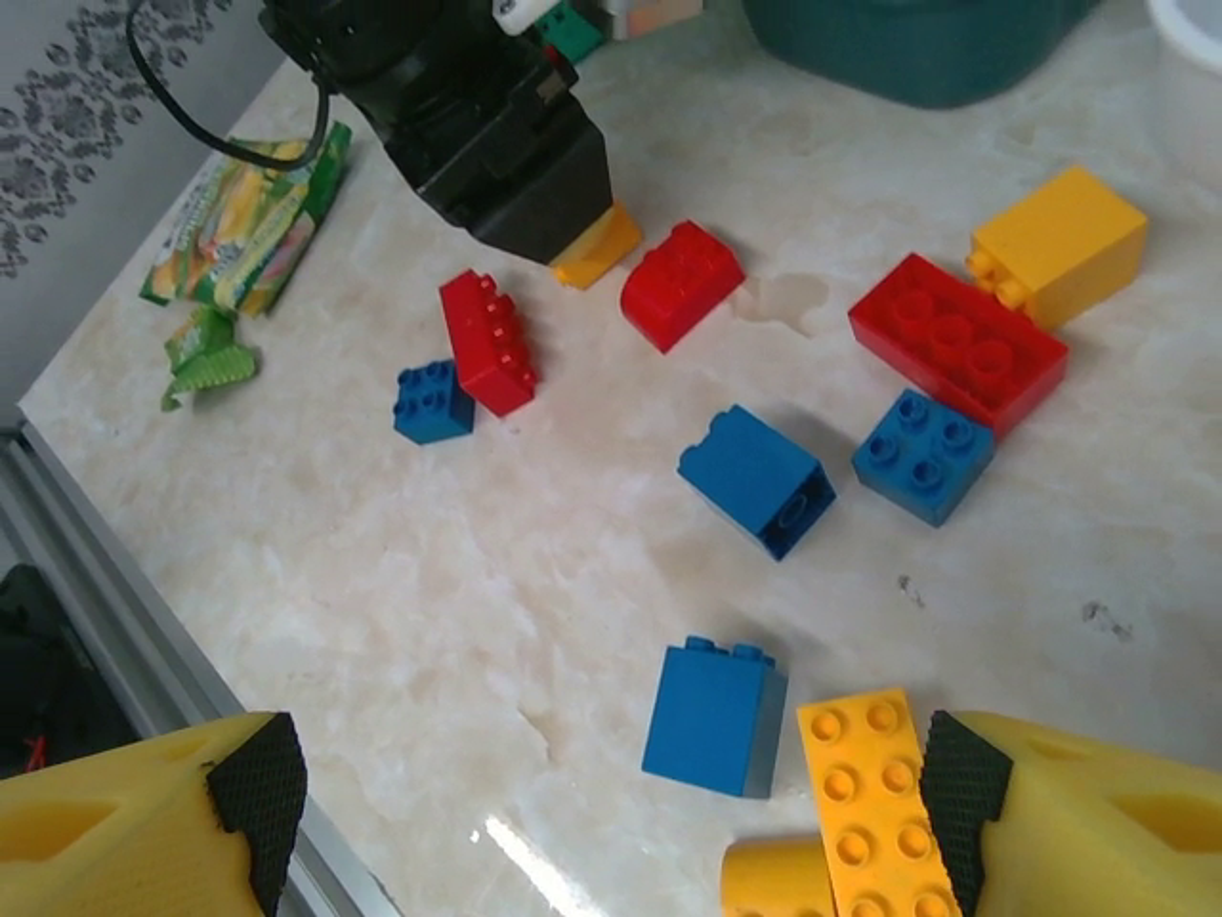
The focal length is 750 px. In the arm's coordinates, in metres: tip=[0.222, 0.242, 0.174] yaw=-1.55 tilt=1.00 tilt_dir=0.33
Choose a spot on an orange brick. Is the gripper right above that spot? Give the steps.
Orange brick: pixel (871, 812)
Where the gripper would land: (839, 806)
Offset right in the picture: about 0.009 m
Offset up in the picture: about -0.001 m
Picture right, in the arm's axes = (cos(yaw), sin(yaw)) = (cos(-1.55), sin(-1.55)) = (0.021, -1.000)
Picture up, in the arm's axes = (-sin(yaw), cos(yaw)) = (1.000, 0.021)
Move = offset right * picture right + offset up * picture up = 0.009 * (0.021, -1.000) + (-0.001) * (1.000, 0.021) = (-0.001, -0.009) m
New position = tip + move = (0.222, 0.242) + (-0.001, -0.009) = (0.221, 0.233) m
Distance to move = sqrt((-0.001)^2 + (-0.009)^2) = 0.009 m
Lined up (within 0.02 m)? 0.009 < 0.02, so yes
